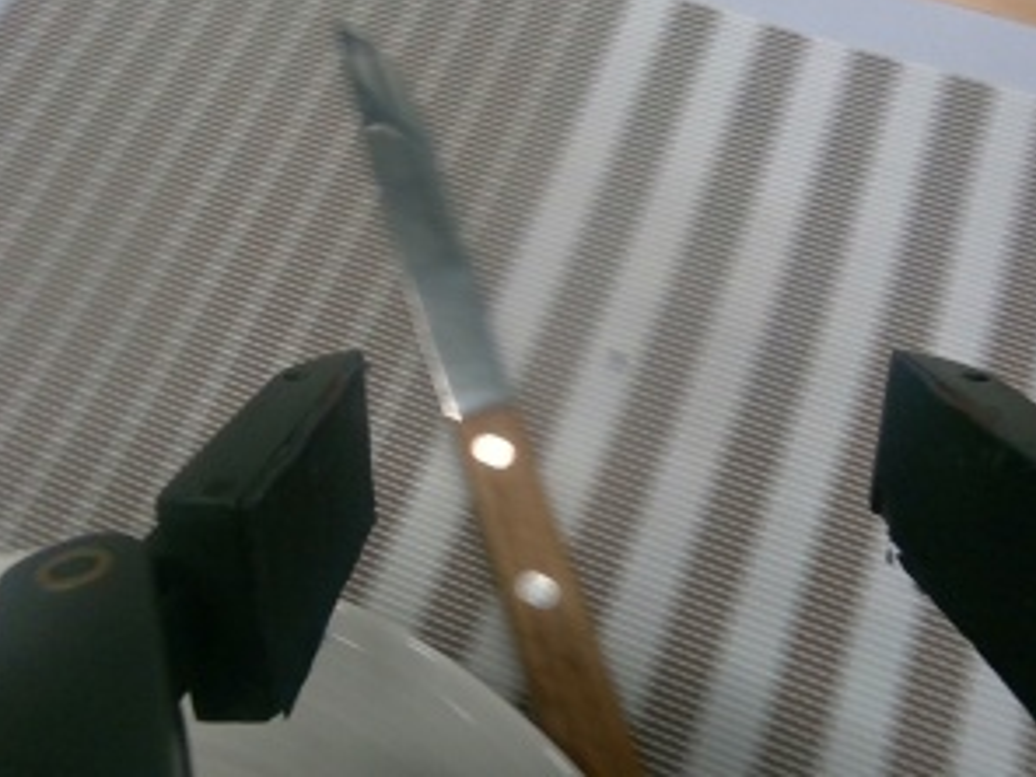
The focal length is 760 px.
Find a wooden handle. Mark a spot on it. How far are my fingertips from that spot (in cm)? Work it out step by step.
Where the fingertips would meet: pixel (615, 400), depth ≈ 11.2 cm
Wooden handle: pixel (575, 698), depth ≈ 14.4 cm
Ahead = object depth − fingertip depth = 14.4 − 11.2 = 3.2 cm
Right of the fingertips ≈ -0.5 cm
Down from the fingertips ≈ 5.8 cm
Total distance = √(ahead² + right² + down²) = √(3.2² + (-0.5)² + 5.8²) = 6.6 cm
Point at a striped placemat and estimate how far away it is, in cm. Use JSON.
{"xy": [764, 208], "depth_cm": 17.3}
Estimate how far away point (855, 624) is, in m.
0.15
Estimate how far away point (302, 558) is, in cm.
7.7
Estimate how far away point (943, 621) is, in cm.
14.7
